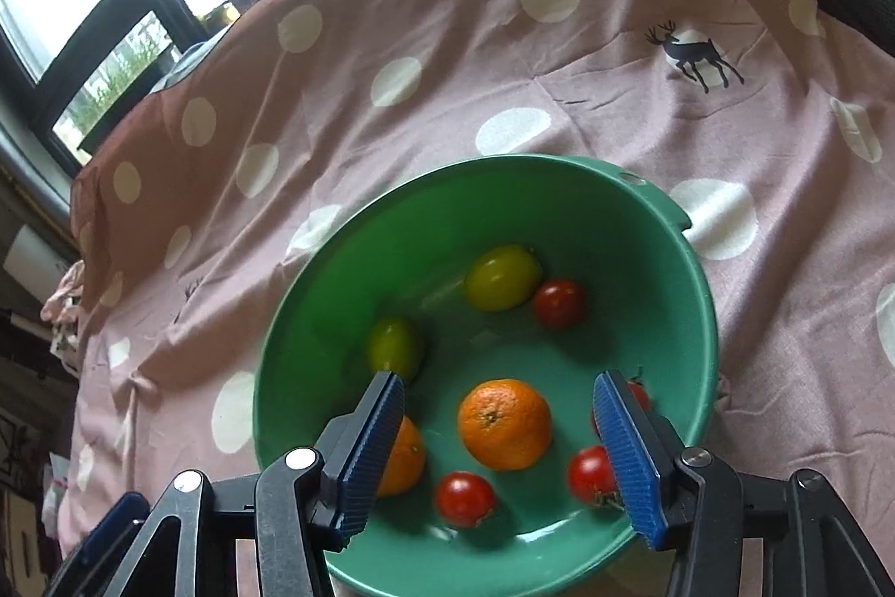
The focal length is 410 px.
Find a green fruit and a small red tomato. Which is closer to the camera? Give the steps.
Green fruit: pixel (503, 279), depth ≈ 22.5 cm
Small red tomato: pixel (465, 497), depth ≈ 16.8 cm
Compare the depths: 16.8 < 22.5
Closer to the camera: small red tomato
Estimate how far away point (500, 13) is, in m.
0.395
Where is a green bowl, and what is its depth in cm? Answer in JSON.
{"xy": [596, 225], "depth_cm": 19.8}
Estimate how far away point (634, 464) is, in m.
0.080
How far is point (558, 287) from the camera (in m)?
0.214
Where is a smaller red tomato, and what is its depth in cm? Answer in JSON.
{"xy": [592, 481], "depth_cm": 15.4}
